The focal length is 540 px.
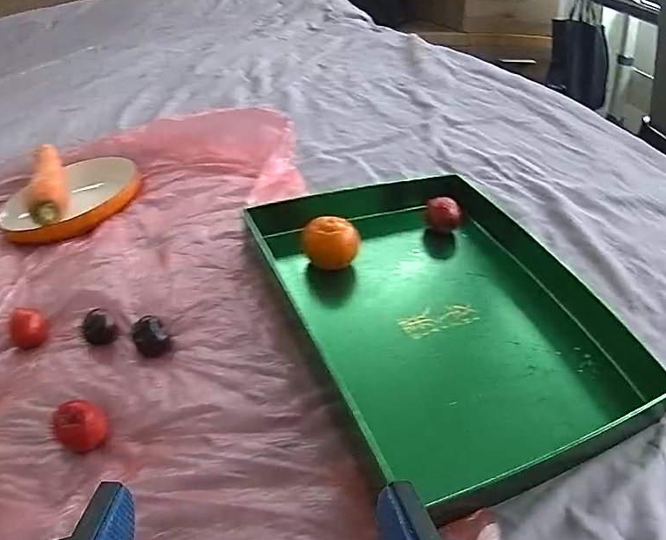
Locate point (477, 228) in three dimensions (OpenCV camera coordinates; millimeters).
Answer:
(136, -41, 494)

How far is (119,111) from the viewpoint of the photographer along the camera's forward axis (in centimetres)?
77.0

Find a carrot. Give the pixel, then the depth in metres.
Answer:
(49, 184), 0.503 metres

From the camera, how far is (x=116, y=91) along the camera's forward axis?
2.817 feet

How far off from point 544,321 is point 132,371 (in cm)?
30.7

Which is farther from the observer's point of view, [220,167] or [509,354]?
[220,167]

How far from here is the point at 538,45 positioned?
183.7cm

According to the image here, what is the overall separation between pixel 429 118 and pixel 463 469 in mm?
534

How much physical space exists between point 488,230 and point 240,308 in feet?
0.797

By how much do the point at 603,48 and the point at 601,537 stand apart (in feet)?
6.192

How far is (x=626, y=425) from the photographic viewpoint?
0.942ft

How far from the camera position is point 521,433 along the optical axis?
0.310m

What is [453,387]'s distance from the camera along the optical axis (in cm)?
33.8

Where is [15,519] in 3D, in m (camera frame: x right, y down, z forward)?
(-0.182, 0.141, 0.245)

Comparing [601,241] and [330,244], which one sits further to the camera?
[601,241]

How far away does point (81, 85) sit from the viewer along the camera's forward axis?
35.93 inches

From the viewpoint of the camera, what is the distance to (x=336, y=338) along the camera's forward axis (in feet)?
1.216

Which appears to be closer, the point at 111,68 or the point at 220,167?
the point at 220,167
